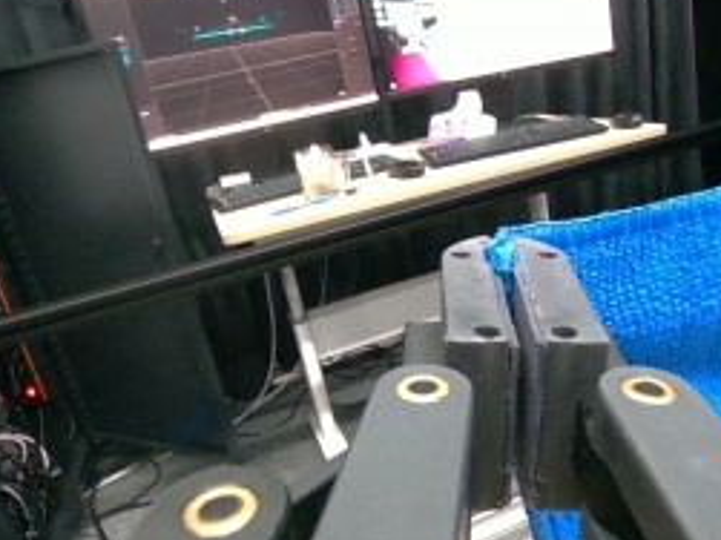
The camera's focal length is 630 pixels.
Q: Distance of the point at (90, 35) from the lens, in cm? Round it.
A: 131 cm
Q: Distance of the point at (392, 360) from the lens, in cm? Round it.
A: 211 cm
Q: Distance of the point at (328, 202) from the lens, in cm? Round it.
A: 122 cm
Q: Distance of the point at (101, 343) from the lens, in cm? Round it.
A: 167 cm
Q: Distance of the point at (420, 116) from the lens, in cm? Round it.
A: 170 cm
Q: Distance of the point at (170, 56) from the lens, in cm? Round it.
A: 137 cm
